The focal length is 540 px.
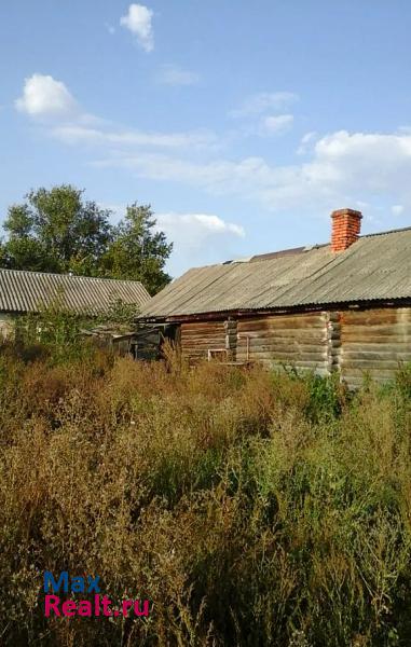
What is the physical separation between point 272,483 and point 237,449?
3.88 ft

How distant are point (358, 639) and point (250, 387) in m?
6.59

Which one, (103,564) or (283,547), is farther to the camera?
(283,547)

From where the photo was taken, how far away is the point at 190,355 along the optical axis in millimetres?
18406

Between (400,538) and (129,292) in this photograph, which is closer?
(400,538)

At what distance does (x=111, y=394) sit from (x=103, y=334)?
1399cm

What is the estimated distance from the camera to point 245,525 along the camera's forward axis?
12.2 ft

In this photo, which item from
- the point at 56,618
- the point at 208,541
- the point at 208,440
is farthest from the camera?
the point at 208,440

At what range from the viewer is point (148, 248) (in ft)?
162

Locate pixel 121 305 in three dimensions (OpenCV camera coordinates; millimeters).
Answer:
(-4652, -984, 29578)

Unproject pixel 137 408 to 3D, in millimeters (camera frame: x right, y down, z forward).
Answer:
(-919, 1145, 7234)

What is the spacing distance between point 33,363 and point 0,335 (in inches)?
132

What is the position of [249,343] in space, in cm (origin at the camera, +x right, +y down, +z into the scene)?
(132, 59, 1593)

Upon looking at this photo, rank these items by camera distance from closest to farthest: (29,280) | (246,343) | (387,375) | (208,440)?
(208,440), (387,375), (246,343), (29,280)

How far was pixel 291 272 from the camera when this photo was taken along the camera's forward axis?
16.7 metres

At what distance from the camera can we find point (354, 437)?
6062 millimetres

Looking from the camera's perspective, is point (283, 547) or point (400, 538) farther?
point (400, 538)

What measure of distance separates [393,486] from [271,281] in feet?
40.1

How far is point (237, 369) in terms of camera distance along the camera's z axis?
11.9m

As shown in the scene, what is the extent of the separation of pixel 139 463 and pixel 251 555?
126cm

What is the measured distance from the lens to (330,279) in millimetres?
14383

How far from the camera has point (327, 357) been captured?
44.2 ft

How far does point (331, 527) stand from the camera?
12.0 feet
